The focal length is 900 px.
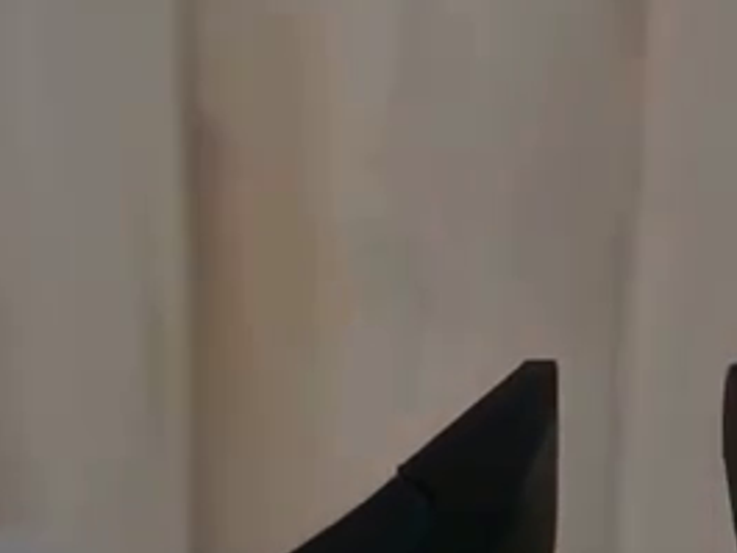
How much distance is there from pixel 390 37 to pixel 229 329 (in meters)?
0.102

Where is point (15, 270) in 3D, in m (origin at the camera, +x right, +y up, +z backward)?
(-0.103, 0.002, -0.299)

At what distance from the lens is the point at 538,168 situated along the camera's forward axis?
27.1 centimetres

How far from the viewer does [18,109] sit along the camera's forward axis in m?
0.290

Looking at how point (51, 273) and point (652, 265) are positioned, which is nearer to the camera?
point (652, 265)

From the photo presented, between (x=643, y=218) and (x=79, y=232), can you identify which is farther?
(x=79, y=232)

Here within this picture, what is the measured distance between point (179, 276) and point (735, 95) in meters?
0.179

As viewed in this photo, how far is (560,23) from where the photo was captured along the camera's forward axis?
0.861 feet

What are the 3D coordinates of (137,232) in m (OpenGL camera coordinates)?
(-0.067, 0.014, -0.292)

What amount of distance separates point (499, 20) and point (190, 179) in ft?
0.340

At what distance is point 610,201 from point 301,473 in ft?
0.427

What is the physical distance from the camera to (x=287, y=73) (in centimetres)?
27.7

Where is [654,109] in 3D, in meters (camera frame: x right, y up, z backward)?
(0.087, 0.051, -0.263)

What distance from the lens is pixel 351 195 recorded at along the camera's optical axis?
0.921 feet

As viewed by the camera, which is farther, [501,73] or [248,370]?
[248,370]

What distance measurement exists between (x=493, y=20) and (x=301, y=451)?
0.481 feet

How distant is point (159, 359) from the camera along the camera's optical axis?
0.298 meters

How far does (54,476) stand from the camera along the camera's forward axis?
309 mm

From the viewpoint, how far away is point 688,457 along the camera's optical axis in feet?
0.919

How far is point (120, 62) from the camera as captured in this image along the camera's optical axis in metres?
0.283

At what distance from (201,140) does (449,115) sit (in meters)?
0.074
